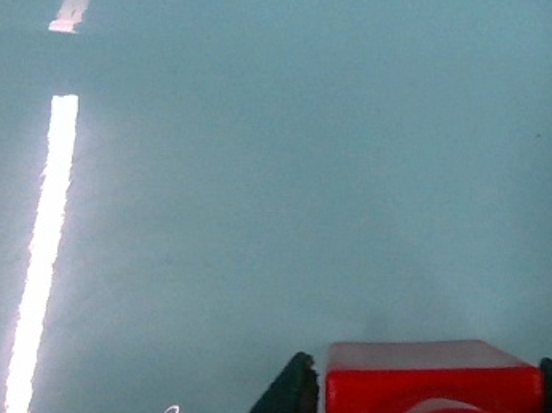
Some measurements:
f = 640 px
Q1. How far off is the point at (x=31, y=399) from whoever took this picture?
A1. Somewhere near 13.0 centimeters.

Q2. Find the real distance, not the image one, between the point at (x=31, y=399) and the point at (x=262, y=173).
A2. About 6.2 centimeters.

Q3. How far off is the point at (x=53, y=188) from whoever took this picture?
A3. Its depth is about 13.3 centimeters.

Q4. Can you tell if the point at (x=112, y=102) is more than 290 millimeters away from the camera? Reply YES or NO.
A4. NO.

